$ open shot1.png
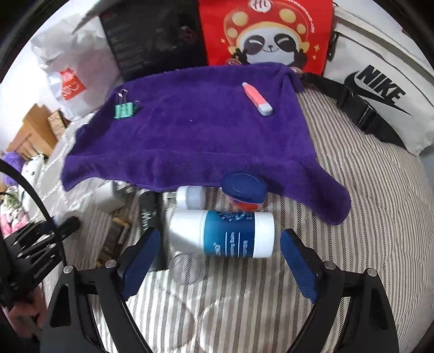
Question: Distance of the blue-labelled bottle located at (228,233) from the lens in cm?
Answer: About 10.8 cm

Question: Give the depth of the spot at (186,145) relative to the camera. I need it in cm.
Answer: About 18.9 cm

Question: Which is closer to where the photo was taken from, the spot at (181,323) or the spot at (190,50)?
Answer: The spot at (181,323)

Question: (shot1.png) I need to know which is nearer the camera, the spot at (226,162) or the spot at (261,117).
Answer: The spot at (226,162)

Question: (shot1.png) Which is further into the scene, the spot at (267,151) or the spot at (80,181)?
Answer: The spot at (80,181)

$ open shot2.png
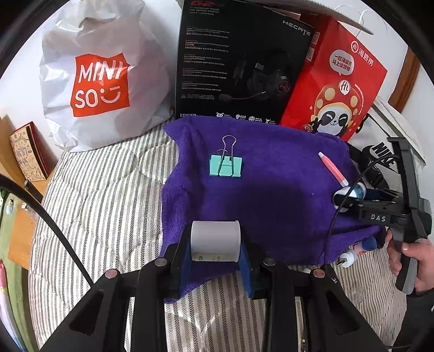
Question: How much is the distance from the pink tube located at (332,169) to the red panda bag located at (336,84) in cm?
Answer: About 17.3 cm

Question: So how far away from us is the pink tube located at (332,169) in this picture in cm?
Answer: About 26.2 cm

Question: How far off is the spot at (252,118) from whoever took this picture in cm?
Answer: About 29.3 cm

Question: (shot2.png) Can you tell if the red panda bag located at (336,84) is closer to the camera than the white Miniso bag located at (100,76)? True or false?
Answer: False

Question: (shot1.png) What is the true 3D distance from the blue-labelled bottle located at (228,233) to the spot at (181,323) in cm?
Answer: About 9.4 cm

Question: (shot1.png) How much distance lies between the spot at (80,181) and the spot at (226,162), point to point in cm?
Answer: About 23.7 cm

